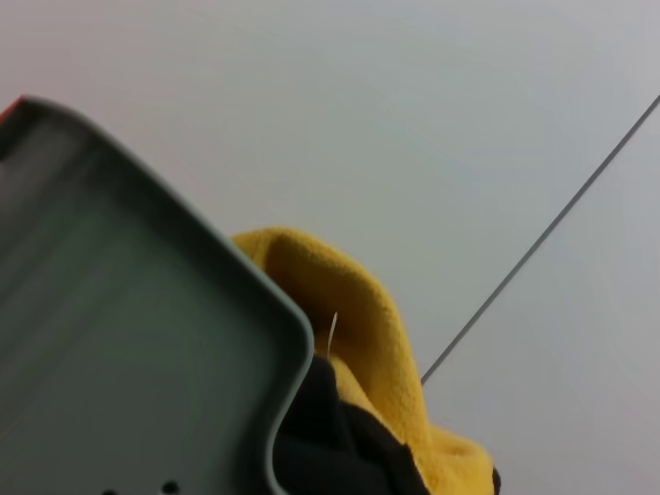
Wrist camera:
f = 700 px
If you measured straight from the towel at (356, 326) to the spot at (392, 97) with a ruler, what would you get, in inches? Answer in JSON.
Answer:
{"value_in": 11.1}
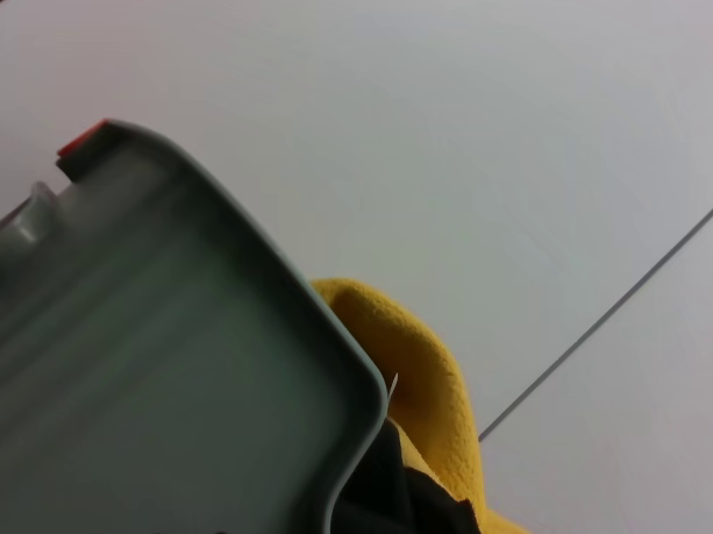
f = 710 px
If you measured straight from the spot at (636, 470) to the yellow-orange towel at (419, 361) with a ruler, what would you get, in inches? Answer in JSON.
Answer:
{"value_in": 14.4}
